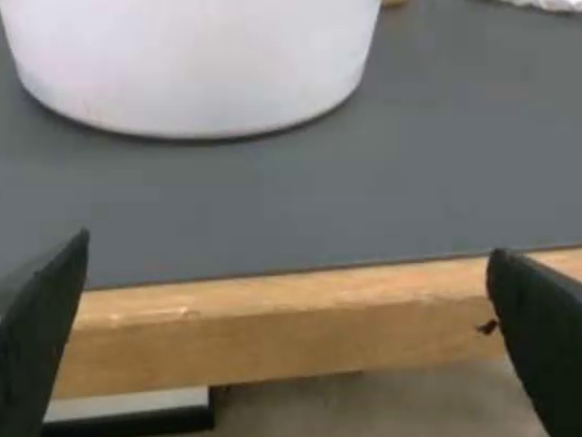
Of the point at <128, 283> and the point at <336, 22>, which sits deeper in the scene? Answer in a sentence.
Ranking the point at <128, 283> and the point at <336, 22> by depth, the farther comes out as the point at <336, 22>.
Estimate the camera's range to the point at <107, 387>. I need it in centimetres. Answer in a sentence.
The camera sees the point at <107, 387> at a depth of 15.6 cm.
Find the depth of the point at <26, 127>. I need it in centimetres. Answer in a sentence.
Seen from the camera, the point at <26, 127> lies at a depth of 23.1 cm.
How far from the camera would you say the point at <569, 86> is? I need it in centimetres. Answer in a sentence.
From the lens, the point at <569, 86> is about 30.7 cm away.
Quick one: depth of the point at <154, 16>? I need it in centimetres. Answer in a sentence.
From the viewpoint of this photo, the point at <154, 16> is 19.8 cm away.
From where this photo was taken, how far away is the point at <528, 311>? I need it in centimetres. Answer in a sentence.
Measured from the camera, the point at <528, 311> is 11.4 cm away.
